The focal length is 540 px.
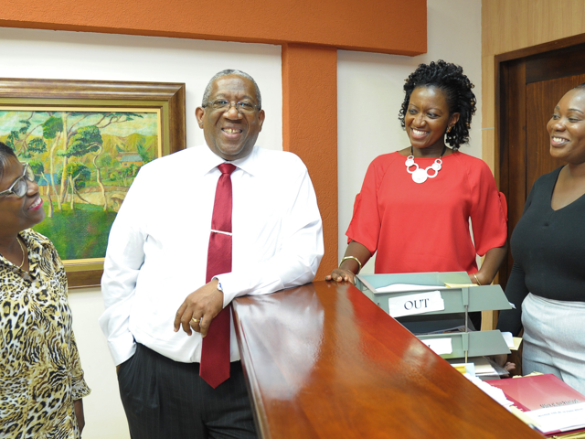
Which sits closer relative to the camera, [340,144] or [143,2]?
[143,2]

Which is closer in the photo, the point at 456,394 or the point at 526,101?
the point at 456,394

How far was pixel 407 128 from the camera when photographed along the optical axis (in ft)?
7.13

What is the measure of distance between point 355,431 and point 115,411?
3035 mm

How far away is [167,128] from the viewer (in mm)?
3295

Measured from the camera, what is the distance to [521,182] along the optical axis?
12.6 ft

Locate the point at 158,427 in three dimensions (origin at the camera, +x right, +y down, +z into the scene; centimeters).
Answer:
(-39, 60, 159)

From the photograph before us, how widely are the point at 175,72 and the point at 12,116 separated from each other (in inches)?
36.9

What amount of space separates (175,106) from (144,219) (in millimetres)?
1788

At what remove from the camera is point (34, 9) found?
2.90m

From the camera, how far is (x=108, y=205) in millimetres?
3260

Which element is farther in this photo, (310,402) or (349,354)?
(349,354)

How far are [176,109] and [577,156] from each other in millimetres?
2342

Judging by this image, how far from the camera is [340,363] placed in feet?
2.86

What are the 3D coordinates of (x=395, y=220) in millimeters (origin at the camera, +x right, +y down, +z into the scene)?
(403, 5, 2110)

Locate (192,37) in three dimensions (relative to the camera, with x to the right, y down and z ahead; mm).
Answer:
(-602, -1099, 3289)

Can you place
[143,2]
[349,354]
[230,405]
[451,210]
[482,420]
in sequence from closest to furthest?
[482,420], [349,354], [230,405], [451,210], [143,2]

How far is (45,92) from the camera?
10.1 ft

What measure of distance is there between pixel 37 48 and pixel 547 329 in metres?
2.93

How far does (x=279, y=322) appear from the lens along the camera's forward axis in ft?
3.65

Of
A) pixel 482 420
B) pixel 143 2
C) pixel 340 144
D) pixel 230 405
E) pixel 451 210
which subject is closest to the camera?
pixel 482 420

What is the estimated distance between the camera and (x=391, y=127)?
3.82 metres

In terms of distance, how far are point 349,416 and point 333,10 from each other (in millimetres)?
3184
